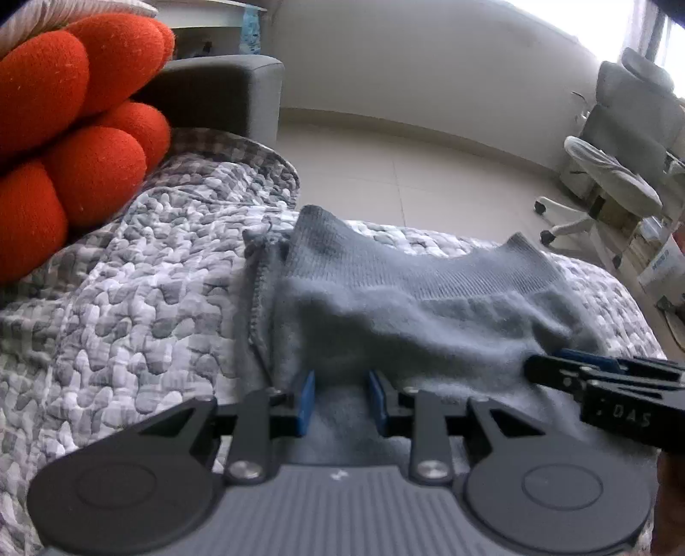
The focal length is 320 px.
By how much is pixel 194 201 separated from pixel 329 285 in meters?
0.208

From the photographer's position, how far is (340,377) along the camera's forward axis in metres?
0.162

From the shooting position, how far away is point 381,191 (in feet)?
4.044

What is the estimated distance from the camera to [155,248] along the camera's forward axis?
0.252 metres

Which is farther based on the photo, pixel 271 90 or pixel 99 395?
pixel 271 90

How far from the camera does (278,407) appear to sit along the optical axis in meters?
0.097

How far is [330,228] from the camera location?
0.221 metres

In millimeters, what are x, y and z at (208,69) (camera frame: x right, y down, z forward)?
(-185, -331, 338)

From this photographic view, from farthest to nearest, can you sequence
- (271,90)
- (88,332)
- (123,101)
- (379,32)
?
(379,32), (271,90), (123,101), (88,332)

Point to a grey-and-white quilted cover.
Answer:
(150, 300)

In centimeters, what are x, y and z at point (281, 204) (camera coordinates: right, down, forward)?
(-8.2, -14.2, 44.8)

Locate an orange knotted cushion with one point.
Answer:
(77, 128)

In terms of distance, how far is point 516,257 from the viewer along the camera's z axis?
25.5 centimetres

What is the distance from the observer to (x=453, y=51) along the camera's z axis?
133.9cm

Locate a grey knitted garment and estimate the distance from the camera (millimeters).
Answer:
[385,300], 190 millimeters

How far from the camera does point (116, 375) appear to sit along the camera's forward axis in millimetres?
155

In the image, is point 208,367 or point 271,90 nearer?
point 208,367

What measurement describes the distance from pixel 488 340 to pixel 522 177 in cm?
197.9

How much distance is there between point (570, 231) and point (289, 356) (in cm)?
145.9

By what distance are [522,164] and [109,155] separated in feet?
7.421

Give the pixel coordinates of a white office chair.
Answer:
(612,184)
